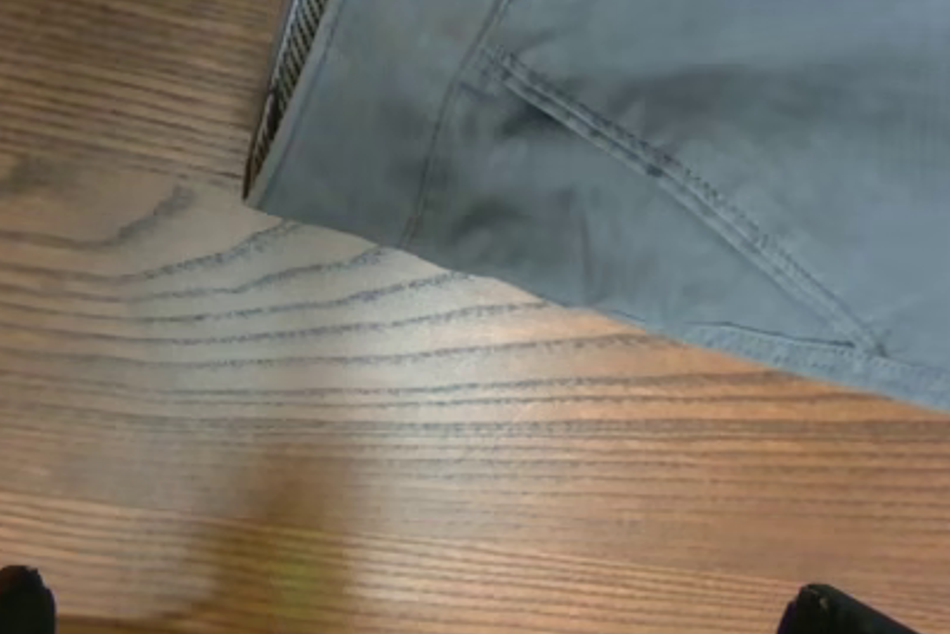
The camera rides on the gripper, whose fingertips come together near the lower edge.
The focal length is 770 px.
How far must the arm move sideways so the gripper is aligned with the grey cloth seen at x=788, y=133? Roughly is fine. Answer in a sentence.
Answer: Measured sideways from the fingers, the position of the grey cloth is 0.10 m to the right.
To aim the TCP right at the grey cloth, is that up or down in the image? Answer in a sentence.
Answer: To be aimed dead at the grey cloth, I should move in my camera view up.
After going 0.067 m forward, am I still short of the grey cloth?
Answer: Yes.
